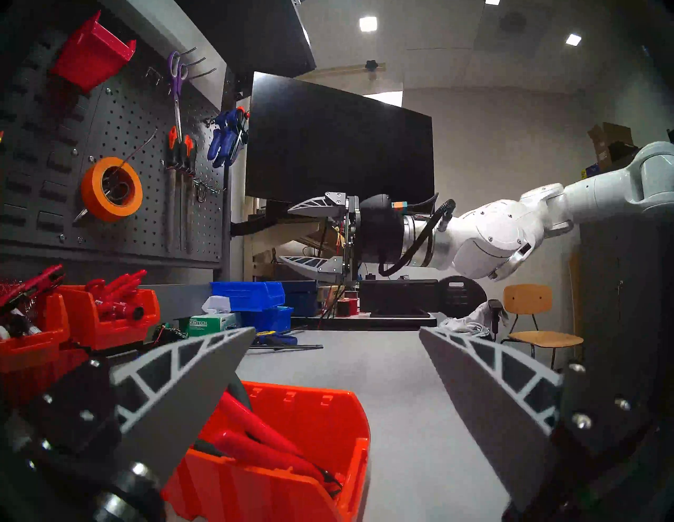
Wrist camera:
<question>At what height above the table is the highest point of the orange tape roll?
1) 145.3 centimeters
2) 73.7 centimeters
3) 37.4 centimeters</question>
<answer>3</answer>
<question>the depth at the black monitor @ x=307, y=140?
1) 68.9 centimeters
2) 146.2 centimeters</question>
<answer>1</answer>
